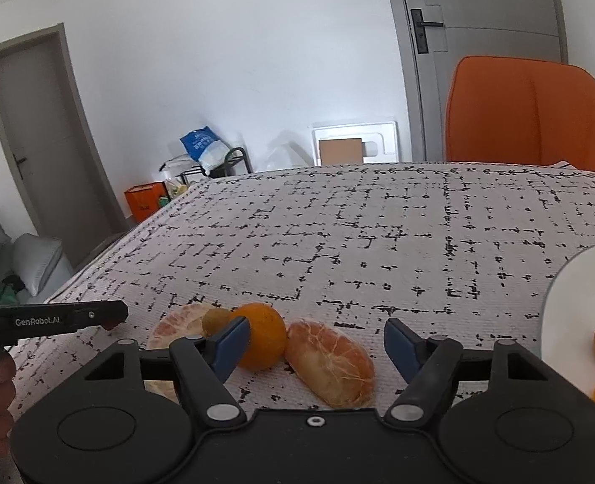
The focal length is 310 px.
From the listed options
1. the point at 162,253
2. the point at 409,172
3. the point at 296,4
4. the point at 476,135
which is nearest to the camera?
the point at 162,253

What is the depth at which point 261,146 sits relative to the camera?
1861 mm

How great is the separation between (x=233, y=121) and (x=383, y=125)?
0.918 metres

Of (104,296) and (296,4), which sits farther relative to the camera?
(296,4)

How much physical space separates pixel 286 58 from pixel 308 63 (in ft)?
0.438

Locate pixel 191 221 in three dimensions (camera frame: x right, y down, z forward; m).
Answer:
(-0.145, -0.029, 0.411)

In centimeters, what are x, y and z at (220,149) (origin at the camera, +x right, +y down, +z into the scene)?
(-48.2, -57.2, 185.1)

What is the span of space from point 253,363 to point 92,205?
9.104 ft

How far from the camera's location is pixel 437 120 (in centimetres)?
137.6

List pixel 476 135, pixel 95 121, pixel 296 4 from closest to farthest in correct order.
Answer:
pixel 476 135 → pixel 296 4 → pixel 95 121

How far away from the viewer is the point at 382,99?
56.63 inches

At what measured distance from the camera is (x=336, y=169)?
0.449 meters

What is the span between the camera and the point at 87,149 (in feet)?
7.076

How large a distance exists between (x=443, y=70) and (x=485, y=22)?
35.1 cm

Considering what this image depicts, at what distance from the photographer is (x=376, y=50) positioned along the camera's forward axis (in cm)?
130.5

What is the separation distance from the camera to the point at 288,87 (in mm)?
1591

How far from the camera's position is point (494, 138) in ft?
1.651

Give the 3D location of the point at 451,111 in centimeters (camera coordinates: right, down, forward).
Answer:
(28.6, -24.8, 50.3)

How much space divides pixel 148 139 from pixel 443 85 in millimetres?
2032

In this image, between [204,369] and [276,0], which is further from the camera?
[276,0]

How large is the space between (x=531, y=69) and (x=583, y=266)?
2.049 ft

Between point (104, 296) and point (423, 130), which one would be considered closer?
point (104, 296)

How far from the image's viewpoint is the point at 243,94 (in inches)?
67.09
